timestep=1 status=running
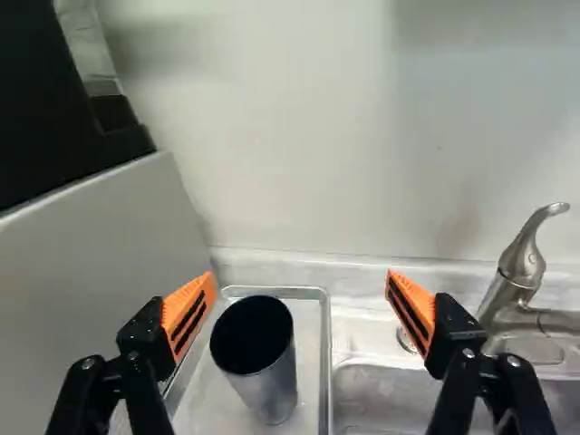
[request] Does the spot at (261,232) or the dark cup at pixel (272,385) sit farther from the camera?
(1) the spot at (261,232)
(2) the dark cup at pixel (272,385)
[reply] 1
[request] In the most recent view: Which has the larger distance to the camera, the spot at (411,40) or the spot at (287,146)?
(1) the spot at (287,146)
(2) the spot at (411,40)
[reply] 1
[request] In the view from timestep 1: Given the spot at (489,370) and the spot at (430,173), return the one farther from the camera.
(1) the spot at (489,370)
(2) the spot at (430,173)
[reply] 2
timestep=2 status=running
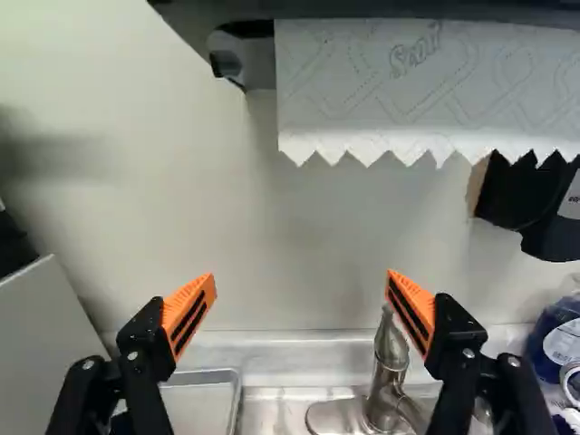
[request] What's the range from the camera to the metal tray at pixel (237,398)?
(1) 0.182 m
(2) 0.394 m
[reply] 2
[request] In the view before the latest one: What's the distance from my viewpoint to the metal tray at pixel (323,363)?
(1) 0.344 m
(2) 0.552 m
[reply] 1
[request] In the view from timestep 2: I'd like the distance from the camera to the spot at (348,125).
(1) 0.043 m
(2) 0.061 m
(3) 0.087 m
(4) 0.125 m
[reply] 4
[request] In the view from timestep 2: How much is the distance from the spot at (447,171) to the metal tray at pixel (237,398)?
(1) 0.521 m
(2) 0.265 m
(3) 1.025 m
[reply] 1
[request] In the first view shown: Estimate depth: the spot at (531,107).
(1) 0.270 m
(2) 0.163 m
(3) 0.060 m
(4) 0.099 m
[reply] 1
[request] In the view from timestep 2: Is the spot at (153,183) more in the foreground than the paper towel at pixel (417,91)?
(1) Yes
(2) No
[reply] 2
